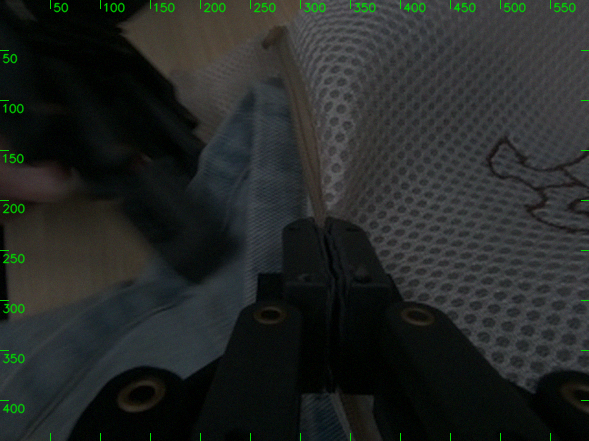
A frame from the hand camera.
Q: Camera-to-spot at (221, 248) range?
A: Its depth is about 12 centimeters.
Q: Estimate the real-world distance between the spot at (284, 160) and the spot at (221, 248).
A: Roughly 6 centimeters in a straight line.
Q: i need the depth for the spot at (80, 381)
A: 18 centimeters or so.
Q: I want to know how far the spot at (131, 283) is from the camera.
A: That's 20 centimeters.
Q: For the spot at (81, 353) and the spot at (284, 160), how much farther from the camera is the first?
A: 3 centimeters.
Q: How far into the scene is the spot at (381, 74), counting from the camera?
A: Roughly 17 centimeters from the viewpoint.
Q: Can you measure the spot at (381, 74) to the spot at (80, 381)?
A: The distance is about 19 centimeters.
